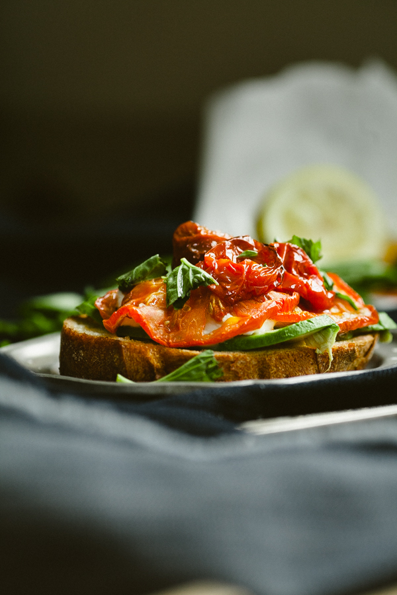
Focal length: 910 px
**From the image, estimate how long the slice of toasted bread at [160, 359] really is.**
It comes to about 12 centimetres.

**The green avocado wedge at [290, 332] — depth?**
I'd say 35 centimetres.

